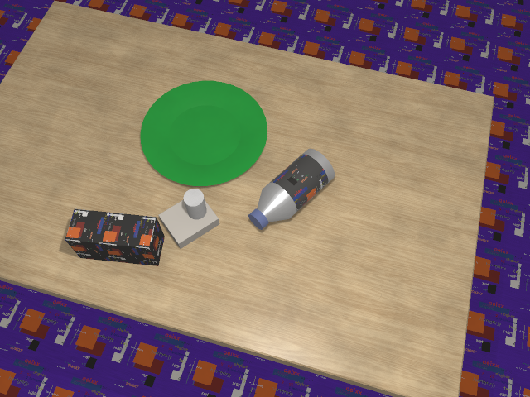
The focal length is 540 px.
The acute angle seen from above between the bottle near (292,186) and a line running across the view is 45 deg.
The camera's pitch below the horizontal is 63 deg.
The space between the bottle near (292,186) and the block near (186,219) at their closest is 46mm.
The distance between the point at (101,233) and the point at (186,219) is 128mm.
